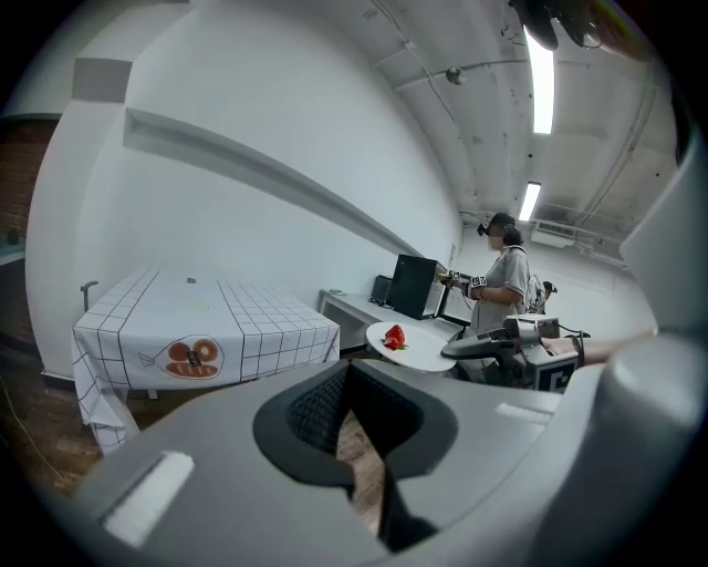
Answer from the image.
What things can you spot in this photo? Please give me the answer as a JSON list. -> ["table with a checked cloth", "white plate", "red object", "black box-shaped appliance", "white desk", "person wearing a headset", "backpack", "ceiling lights", "gray gripper"]
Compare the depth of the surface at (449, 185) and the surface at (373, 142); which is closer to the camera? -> the surface at (373, 142)
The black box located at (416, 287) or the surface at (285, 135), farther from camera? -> the black box located at (416, 287)
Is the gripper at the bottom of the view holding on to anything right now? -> No, there is nothing held between its jaws.
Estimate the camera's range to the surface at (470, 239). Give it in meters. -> ~3.470 metres
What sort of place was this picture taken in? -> It was taken indoors, in a room with white walls, a wooden-looking floor and long ceiling lights.
